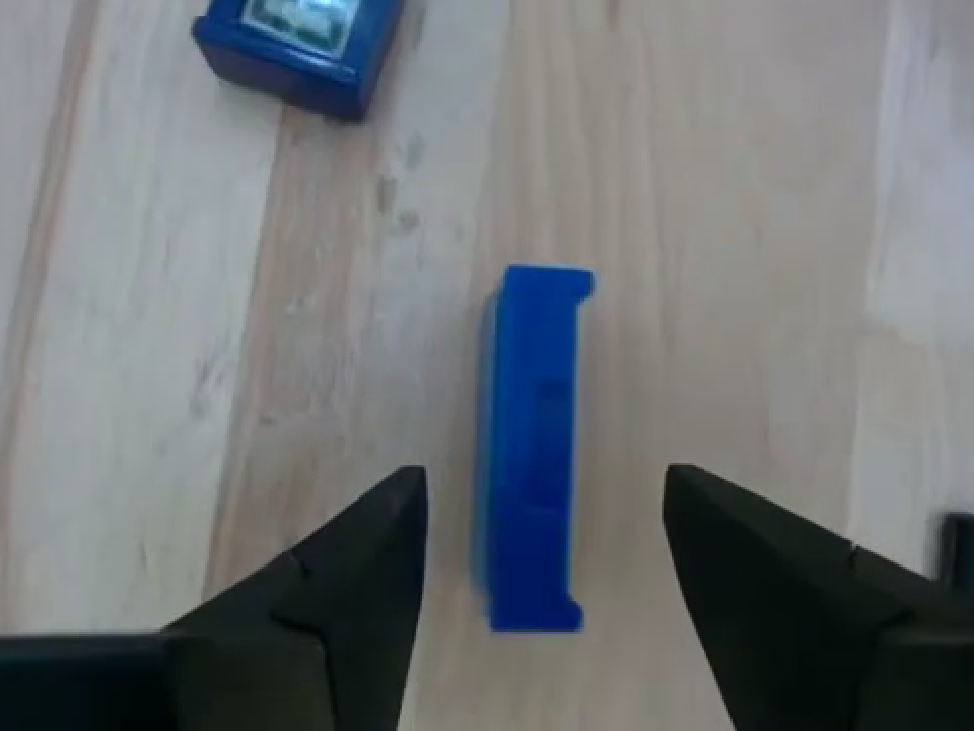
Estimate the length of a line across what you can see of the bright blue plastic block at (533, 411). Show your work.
Physical span ≈ 6.6 cm
Edge pixels: (527, 631), (538, 268)
Apparent span = √((538 − 527)² + (631 − 268)²) = 363 px
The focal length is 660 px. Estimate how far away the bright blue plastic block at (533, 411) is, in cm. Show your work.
Distance = focal length × physical span / apparent span = 660 × 6.6 / 363 = 12.0 cm
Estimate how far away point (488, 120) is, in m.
0.15
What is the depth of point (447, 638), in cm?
14.8
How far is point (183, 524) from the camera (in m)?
0.14
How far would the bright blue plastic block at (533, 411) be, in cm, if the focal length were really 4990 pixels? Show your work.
Distance = focal length × physical span / apparent span = 4990 × 6.6 / 363 = 90.7 cm
